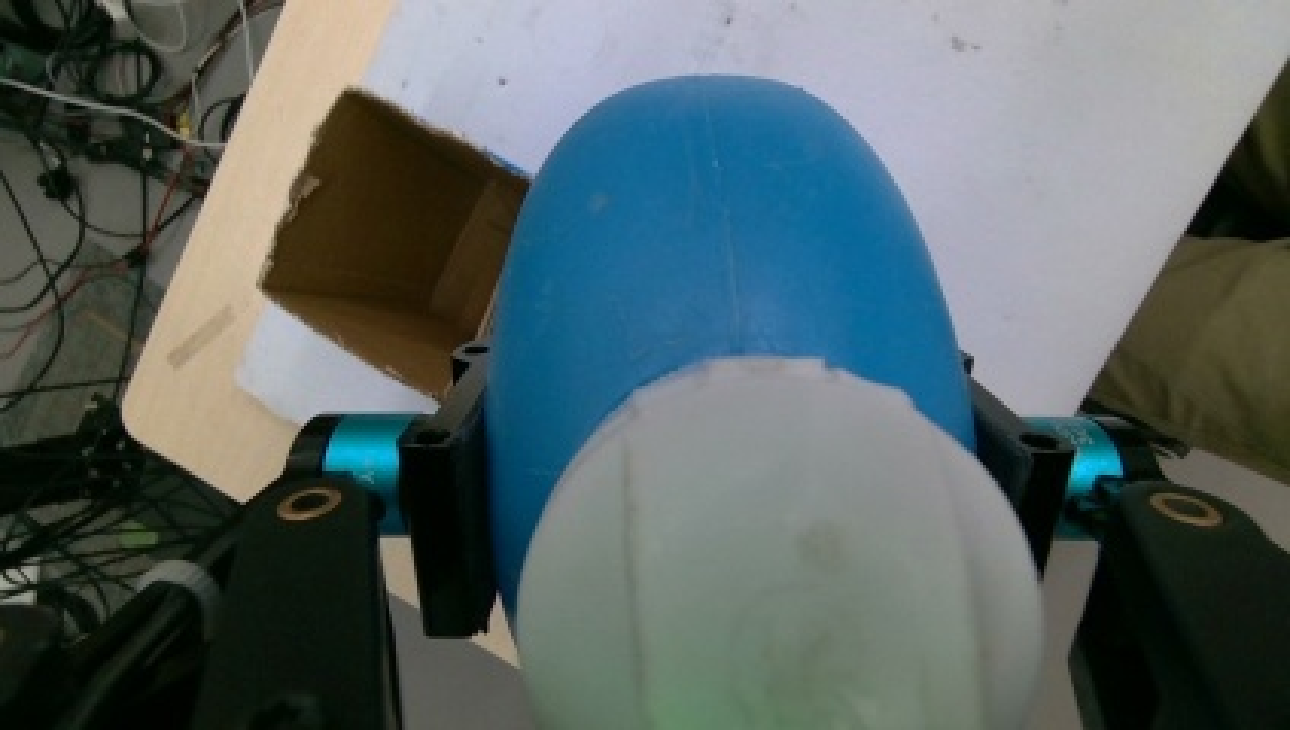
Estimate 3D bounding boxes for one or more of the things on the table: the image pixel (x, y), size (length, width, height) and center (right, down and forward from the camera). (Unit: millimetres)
cardboard box: [393, 235], [108, 96, 156], [-101, -62, 361] mm

